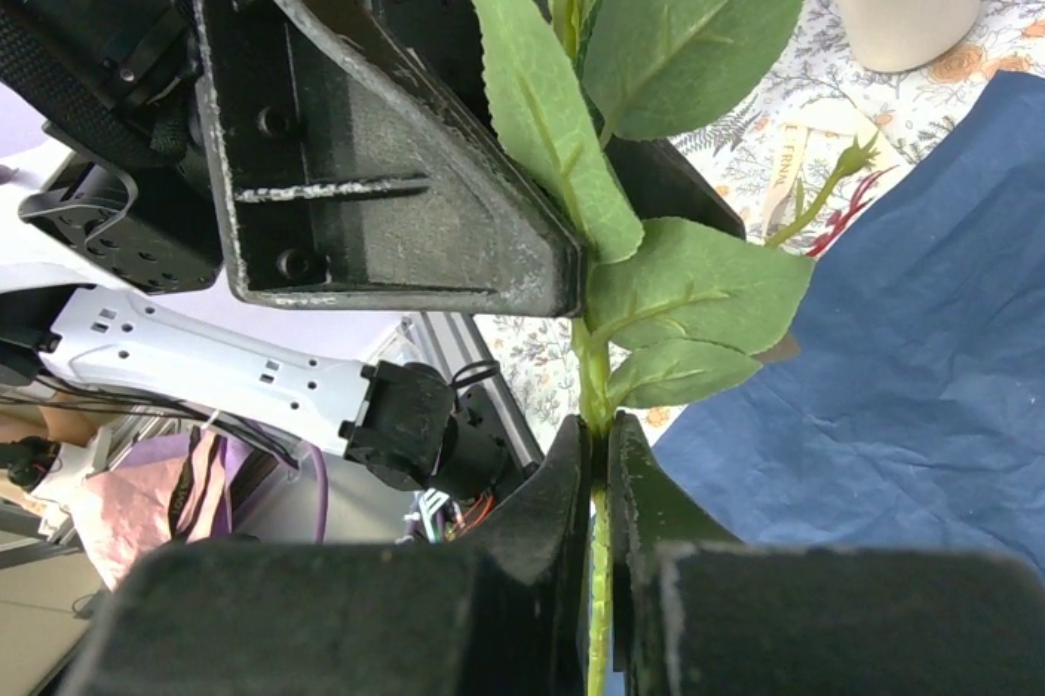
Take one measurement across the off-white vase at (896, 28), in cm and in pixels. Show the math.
True size ≈ 9.2 cm
Edge pixels: (845, 28), (970, 28)
Size in pixels = 970 - 845 = 125 px
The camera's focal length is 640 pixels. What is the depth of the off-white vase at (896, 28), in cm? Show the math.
Distance from the camera = focal length * true size / size in pixels = 640 * 9.2 / 125 = 47.1 cm
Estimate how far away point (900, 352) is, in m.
0.409
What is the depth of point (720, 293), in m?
0.113
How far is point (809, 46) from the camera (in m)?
0.612
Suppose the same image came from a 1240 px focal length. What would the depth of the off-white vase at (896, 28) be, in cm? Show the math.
Distance from the camera = focal length * true size / size in pixels = 1240 * 9.2 / 125 = 91.3 cm
